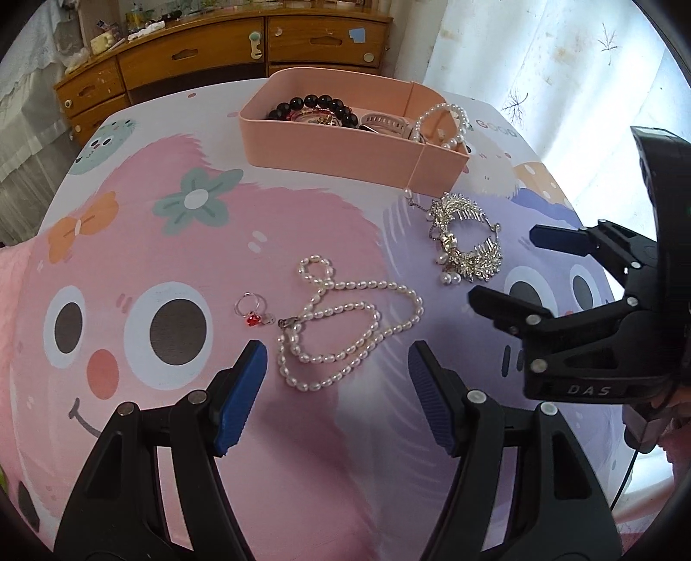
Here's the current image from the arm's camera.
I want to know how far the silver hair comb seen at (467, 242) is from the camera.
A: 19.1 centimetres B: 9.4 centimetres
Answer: A
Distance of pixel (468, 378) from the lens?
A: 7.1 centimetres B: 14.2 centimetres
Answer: B
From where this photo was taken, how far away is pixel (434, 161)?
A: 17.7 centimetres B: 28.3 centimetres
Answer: A
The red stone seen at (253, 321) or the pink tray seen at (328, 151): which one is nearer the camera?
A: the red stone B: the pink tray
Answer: A
